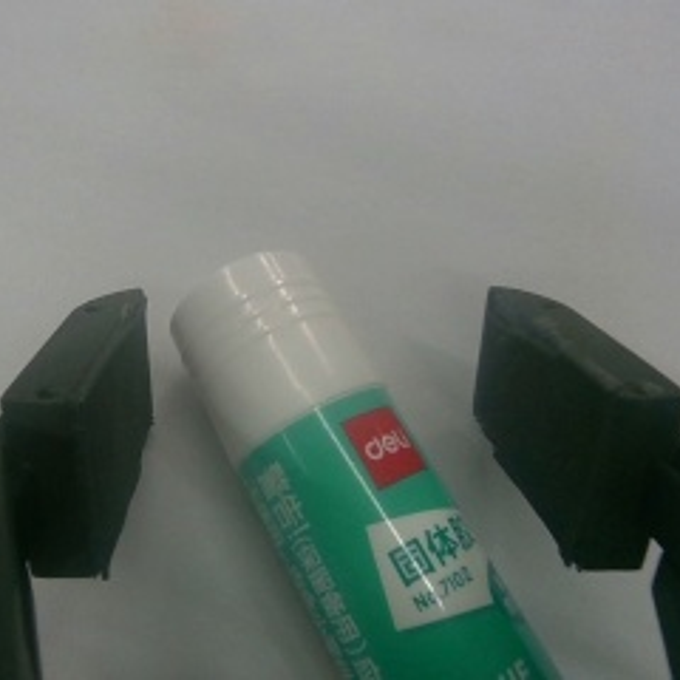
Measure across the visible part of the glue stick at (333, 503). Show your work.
Actual size ≈ 2.3 cm
Endpoints: (273, 539), (420, 454)
Size in pixels = √((420 - 273)² + (539 - 454)²) = 170 px
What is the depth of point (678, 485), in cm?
6.6
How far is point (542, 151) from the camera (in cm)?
13.6
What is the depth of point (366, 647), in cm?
7.4
